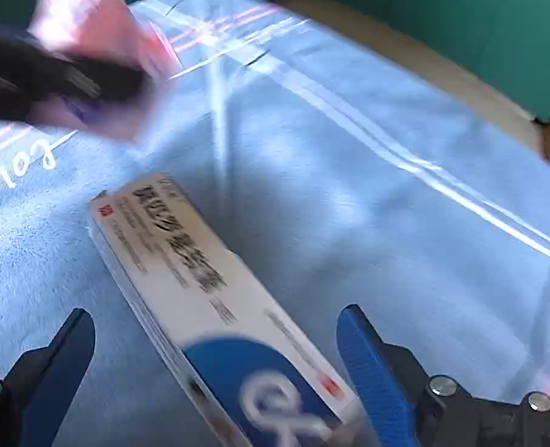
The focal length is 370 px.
pixel (76, 123) camera distance - 11.0 cm
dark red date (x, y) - Not found
straight-line distance pixel (489, 212) to pixel (381, 175) - 8.1 cm
which nearer the cloth at (404, 209) vs pixel (399, 129) - The cloth at (404, 209)
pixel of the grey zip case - Can't see any grey zip case
